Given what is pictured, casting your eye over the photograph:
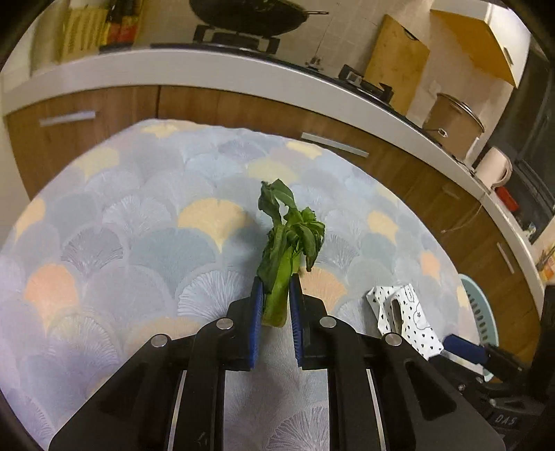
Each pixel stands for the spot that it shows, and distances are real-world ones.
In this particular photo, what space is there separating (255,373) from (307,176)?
21.2cm

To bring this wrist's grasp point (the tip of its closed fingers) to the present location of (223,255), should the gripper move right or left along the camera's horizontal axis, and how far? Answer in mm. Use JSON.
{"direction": "left", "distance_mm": 37}

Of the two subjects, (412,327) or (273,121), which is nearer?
(412,327)

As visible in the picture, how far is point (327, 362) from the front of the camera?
0.210 ft

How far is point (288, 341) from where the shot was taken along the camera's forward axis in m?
0.120

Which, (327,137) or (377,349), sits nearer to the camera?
(377,349)

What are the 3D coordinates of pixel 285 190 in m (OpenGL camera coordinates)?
(0.005, 0.026, -0.142)

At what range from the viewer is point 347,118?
11.67 inches

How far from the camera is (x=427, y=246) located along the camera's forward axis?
0.255 metres

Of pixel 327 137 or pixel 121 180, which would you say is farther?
pixel 327 137

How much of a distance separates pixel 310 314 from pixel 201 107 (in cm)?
29.8

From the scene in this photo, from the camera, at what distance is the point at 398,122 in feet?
1.006

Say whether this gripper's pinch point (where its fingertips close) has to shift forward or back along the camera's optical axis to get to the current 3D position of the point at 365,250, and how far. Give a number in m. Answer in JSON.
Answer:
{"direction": "forward", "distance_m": 0.070}

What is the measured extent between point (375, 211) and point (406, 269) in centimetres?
8.7

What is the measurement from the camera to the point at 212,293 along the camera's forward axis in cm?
12.5

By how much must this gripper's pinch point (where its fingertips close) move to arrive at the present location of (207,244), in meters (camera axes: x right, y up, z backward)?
(-0.049, 0.024, -0.015)

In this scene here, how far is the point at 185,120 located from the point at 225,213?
0.564ft

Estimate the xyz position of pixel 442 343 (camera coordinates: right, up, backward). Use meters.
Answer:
(0.176, -0.121, -0.152)

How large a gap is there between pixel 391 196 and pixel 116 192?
1.176 ft

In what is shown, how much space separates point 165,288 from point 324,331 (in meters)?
0.097

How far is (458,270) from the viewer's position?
65.4 cm

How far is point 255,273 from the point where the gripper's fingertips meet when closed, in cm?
2.1

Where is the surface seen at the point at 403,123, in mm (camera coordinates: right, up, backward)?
(234, 197, -309)

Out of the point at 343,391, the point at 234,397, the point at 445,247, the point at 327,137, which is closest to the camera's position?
the point at 343,391

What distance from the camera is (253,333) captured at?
0.071m

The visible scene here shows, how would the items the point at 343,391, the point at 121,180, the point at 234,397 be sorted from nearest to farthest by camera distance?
the point at 343,391 → the point at 234,397 → the point at 121,180

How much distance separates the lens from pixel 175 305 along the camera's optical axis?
11.1cm
